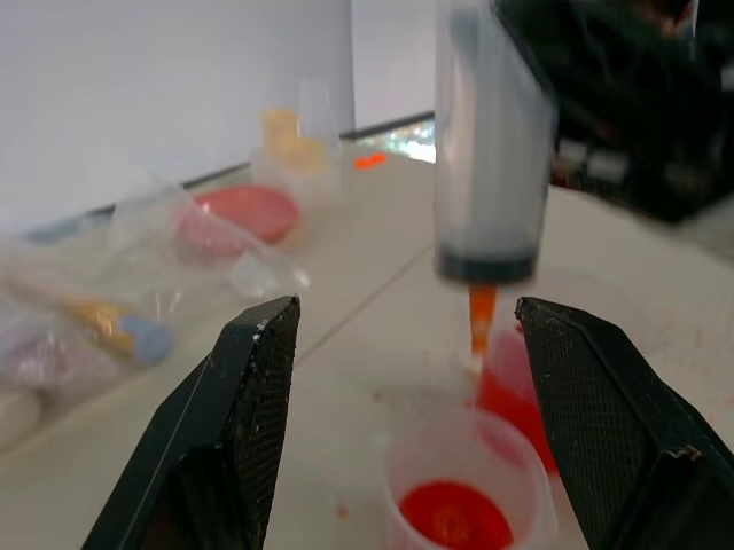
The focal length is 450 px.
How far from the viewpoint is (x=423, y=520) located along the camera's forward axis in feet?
0.783

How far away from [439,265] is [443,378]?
0.724ft

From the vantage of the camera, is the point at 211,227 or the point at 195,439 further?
the point at 211,227

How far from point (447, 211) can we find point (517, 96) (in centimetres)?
4.4

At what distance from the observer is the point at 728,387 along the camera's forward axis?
1.198ft

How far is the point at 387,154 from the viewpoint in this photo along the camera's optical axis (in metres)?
0.809

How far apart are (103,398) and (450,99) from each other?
1.128 feet

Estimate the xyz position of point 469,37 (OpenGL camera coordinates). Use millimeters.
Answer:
(28, 64, -120)

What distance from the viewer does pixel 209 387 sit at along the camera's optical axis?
0.065m

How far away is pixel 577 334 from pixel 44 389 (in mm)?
357

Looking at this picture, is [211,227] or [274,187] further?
[274,187]

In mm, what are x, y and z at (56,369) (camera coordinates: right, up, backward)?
(-218, -66, -318)

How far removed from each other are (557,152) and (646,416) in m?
0.114

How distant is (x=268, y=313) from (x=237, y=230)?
1.272 ft

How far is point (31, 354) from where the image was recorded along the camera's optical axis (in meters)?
0.312

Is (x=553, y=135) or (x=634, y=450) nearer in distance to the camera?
(x=634, y=450)

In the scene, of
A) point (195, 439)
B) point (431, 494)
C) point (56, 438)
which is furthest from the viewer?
point (56, 438)

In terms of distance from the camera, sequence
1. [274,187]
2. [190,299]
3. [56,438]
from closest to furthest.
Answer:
[56,438]
[190,299]
[274,187]

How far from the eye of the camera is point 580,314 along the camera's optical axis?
0.272 ft

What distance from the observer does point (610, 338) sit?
74mm

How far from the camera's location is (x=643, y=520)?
0.201 ft

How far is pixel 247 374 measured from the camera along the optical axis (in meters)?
0.067

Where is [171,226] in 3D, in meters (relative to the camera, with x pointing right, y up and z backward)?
(-0.207, 0.055, -0.484)
